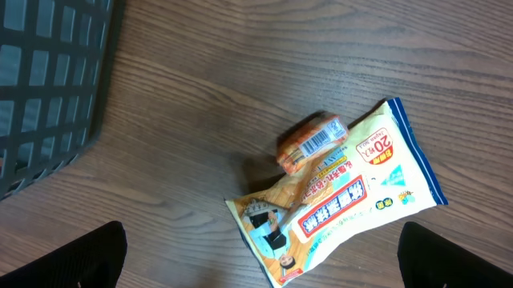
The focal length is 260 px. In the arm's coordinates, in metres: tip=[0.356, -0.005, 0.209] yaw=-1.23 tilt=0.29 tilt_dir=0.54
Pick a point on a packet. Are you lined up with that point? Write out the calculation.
Packet: at (364, 184)
Going straight down, the gripper lands at: (267, 141)
Gap right in the image ≈ 0.107 m
Gap up in the image ≈ -0.040 m
Image right, in the arm's axes = (cos(yaw), sin(yaw)) = (cos(-1.23), sin(-1.23)) = (0.334, -0.942)
Image up, in the arm's axes = (-sin(yaw), cos(yaw)) = (0.942, 0.334)
Move = gap right × image right + gap up × image up = 0.107 × (0.334, -0.942) + (-0.040) × (0.942, 0.334) = (-0.002, -0.114) m
New position = tip + move = (0.356, -0.005) + (-0.002, -0.114) = (0.354, -0.119) m
Length of the move = √((-0.002)² + (-0.114)²) = 0.114 m
Lined up (within 0.02 m)? 0.114 ≥ 0.02, so no
